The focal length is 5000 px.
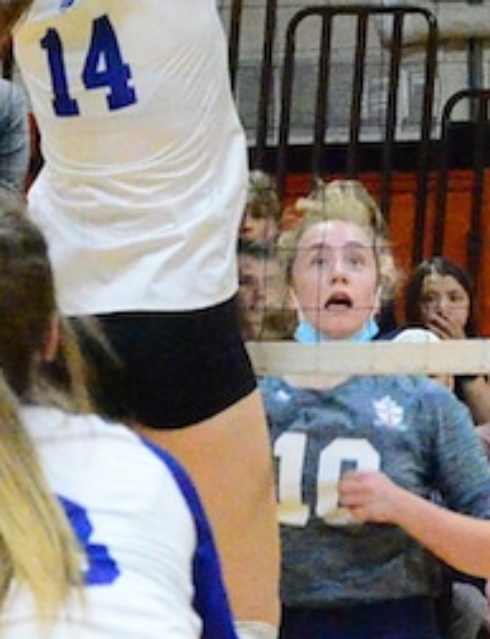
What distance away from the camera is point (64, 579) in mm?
4844

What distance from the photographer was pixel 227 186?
27.0ft

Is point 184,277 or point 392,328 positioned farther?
point 392,328

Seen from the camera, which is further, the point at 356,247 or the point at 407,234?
the point at 407,234

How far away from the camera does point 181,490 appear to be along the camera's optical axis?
515 cm

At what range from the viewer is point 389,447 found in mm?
9440

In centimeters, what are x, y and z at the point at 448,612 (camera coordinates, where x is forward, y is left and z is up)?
(1400, -57, -82)

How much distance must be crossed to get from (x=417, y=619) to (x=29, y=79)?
151 cm

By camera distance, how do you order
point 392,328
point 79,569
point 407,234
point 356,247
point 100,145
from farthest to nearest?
point 407,234 > point 392,328 > point 356,247 > point 100,145 > point 79,569

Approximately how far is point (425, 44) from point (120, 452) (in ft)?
50.7

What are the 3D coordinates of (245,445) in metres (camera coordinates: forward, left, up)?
(8.16, 0.00, -0.21)

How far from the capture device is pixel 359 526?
30.1ft

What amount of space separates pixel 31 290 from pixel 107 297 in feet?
9.42

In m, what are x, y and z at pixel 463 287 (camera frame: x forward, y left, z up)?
(14.51, -0.63, 0.09)

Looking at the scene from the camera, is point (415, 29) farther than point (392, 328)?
Yes

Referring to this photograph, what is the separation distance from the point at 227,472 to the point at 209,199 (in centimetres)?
45

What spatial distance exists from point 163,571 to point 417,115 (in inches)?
596

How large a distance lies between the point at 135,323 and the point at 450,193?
11066 mm

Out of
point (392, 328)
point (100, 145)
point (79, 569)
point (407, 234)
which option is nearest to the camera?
point (79, 569)

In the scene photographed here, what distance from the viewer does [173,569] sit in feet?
16.6

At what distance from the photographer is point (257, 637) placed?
809cm

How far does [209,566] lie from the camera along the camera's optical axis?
521 cm

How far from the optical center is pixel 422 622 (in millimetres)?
9206
